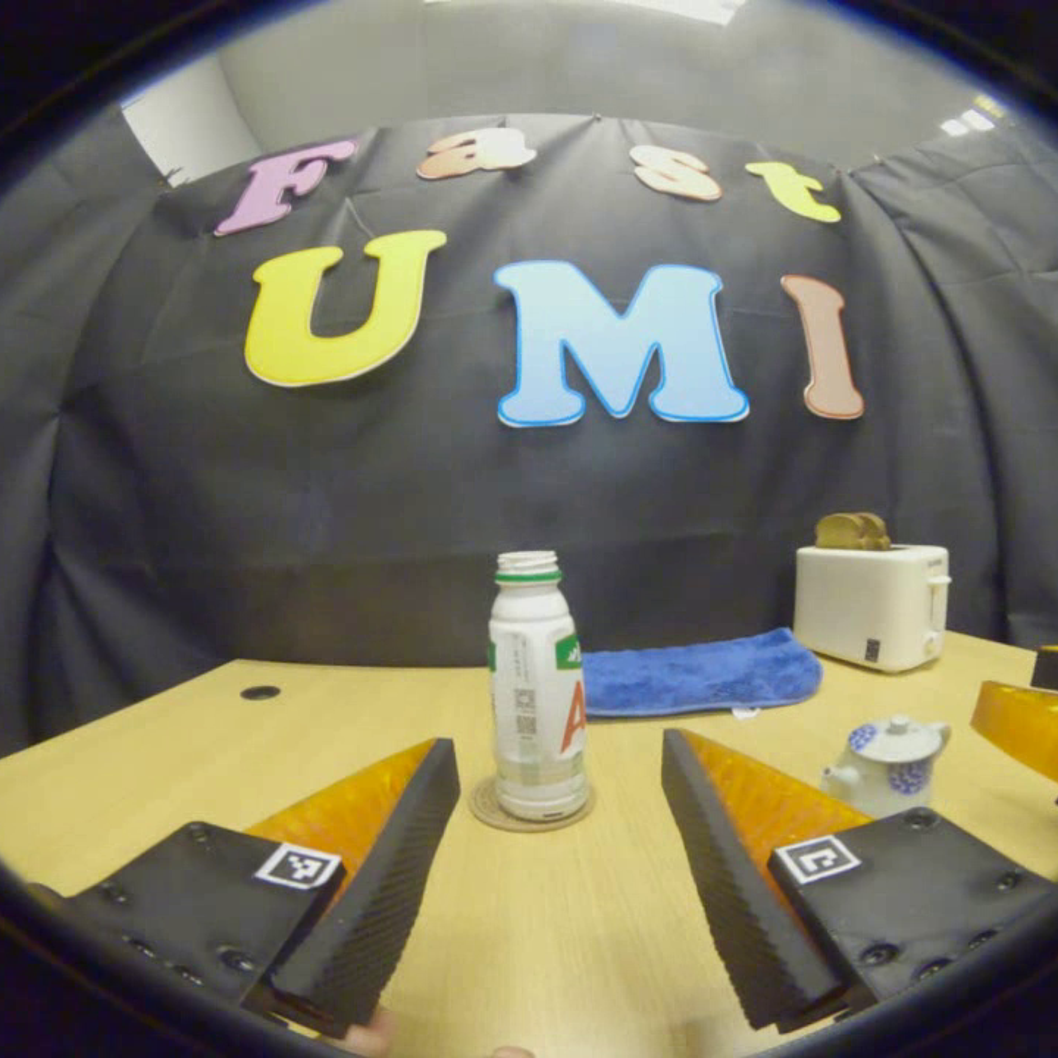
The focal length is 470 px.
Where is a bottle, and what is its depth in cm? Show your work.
Location: (535, 659)
Edge pixels: (493, 688), (582, 683)
Size in the image = sqrt((582 - 493)**2 + (688 - 683)**2) = 89 px
Actual size ~ 5.5 cm
Distance = focal length * actual size / size in the image = 470 * 5.5 / 89 = 29.0 cm
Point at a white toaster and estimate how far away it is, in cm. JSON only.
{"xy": [869, 592], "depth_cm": 53.6}
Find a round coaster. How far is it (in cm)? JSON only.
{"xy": [482, 803], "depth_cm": 29.7}
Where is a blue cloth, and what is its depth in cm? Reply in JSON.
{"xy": [757, 670], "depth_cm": 48.3}
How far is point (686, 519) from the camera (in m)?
0.65
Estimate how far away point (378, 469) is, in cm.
62.7
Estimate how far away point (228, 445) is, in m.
0.61
